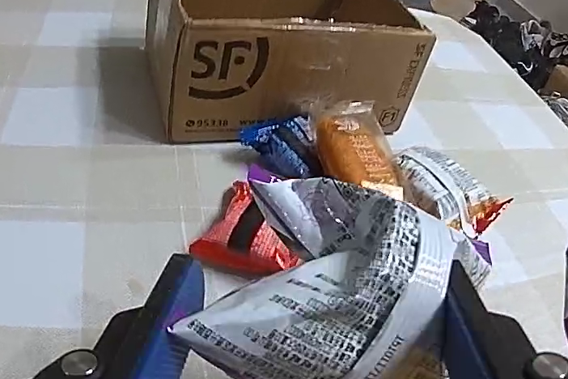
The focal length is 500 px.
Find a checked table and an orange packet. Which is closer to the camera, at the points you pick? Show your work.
Checked table: pixel (7, 247), depth ≈ 26.0 cm
Orange packet: pixel (359, 154), depth ≈ 33.1 cm
Compare the depths: 26.0 < 33.1
Closer: checked table
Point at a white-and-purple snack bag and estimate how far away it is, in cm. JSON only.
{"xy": [347, 320], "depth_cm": 10.4}
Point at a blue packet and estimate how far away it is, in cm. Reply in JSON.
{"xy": [278, 142], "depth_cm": 35.8}
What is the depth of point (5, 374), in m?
0.199
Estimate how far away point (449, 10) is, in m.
2.288
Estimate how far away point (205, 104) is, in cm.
35.8
